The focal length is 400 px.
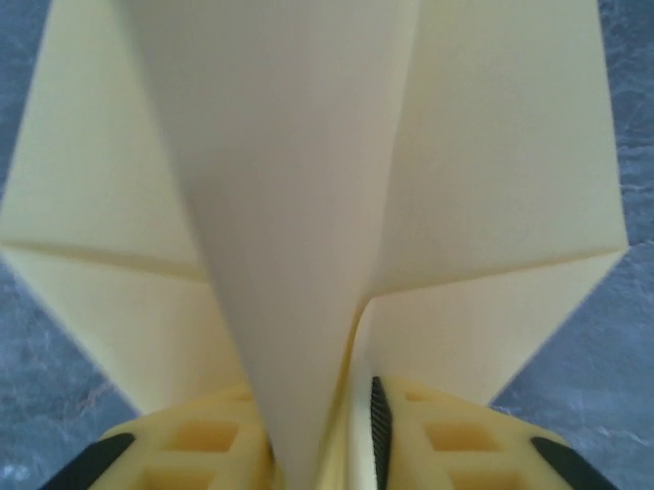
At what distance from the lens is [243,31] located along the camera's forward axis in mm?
74

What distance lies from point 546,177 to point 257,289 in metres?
0.066

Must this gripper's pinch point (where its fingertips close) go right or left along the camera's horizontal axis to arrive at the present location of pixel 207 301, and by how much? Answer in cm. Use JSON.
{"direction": "left", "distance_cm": 2.8}

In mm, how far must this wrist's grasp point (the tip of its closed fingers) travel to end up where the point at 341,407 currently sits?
7

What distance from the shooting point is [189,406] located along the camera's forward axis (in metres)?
0.073

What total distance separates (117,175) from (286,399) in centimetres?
6.4

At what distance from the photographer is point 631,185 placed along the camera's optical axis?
0.084m

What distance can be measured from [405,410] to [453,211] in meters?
0.041

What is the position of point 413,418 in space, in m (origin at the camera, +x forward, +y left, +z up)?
(0.069, -0.014, -0.031)

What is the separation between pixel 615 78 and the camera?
0.078m

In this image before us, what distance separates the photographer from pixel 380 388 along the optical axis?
0.085m

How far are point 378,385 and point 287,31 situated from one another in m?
0.074

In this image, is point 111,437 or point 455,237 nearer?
point 111,437

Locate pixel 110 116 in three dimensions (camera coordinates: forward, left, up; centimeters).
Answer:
(7.9, 4.4, 2.5)

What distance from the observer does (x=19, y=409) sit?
0.327 feet

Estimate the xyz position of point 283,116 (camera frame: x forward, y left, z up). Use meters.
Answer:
(0.079, 0.009, 0.025)

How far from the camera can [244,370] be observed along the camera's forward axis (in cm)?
9.5

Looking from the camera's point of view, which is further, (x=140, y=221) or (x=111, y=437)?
(x=140, y=221)

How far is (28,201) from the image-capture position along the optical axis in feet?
0.274

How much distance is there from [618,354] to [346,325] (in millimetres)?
66

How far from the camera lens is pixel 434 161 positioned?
0.081m

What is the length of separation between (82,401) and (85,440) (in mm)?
12

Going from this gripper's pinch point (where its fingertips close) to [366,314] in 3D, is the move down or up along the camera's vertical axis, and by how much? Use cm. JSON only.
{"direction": "up", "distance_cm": 1.9}

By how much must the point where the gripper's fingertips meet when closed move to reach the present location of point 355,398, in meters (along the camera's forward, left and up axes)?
(0.003, -0.005, -0.003)
